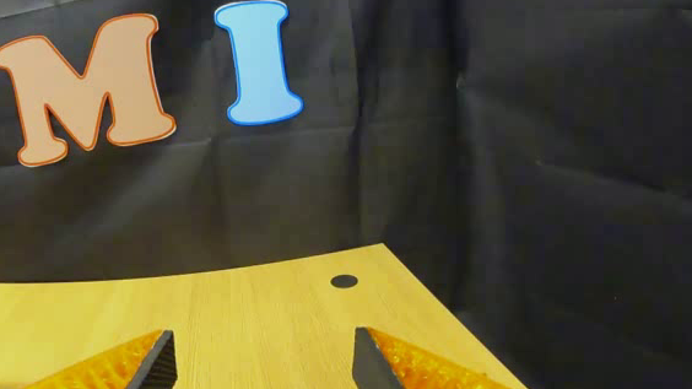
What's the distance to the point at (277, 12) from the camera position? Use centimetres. Approx. 75.8 centimetres.
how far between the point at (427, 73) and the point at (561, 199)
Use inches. Approx. 17.0 inches.
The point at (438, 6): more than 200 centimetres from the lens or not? No.
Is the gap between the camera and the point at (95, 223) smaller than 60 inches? Yes.
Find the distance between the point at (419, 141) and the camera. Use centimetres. Approx. 93.4 centimetres.
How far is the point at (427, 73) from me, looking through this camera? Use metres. Approx. 0.889 metres.
